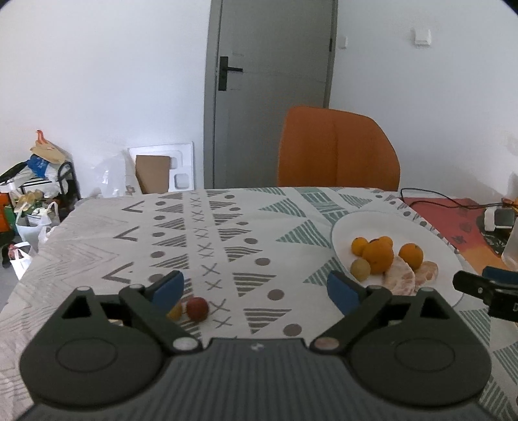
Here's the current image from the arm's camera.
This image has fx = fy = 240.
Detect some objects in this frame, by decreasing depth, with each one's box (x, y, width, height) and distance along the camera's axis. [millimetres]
- white foam tray: [128, 142, 66, 50], 1615 mm
- brown cardboard piece: [135, 155, 36, 39], 1533 mm
- gray door: [214, 0, 120, 188], 1349 mm
- white plastic bag: [81, 150, 60, 48], 1336 mm
- brown leather chair: [278, 106, 122, 85], 743 mm
- white round plate: [332, 211, 130, 95], 350 mm
- orange fruit: [351, 237, 17, 20], 306 mm
- orange fruit: [399, 243, 24, 28], 283 mm
- orange fruit: [362, 241, 32, 33], 269 mm
- yellow round fruit: [350, 258, 21, 24], 260 mm
- red round fruit: [186, 297, 23, 25], 214 mm

